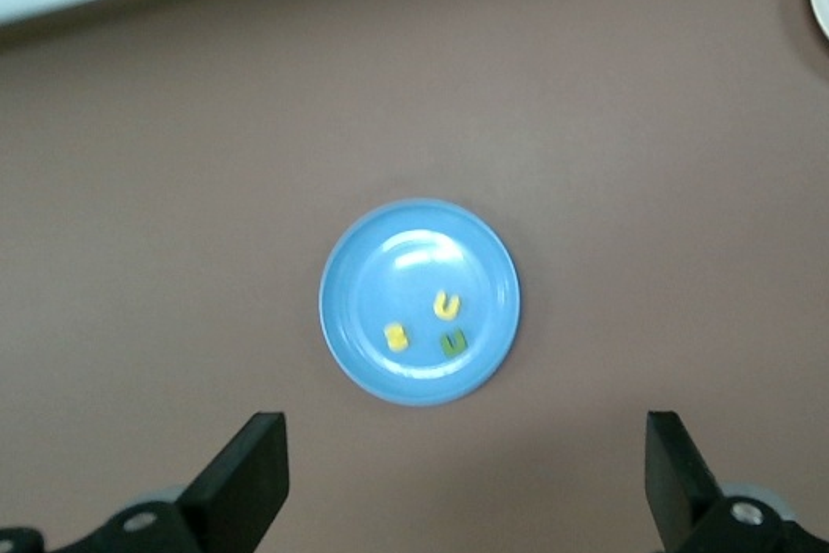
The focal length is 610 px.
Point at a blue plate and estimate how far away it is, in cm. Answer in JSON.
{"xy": [377, 266], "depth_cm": 62.1}
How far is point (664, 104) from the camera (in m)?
0.64
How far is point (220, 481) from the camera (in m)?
0.12
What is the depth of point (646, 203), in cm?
62.9
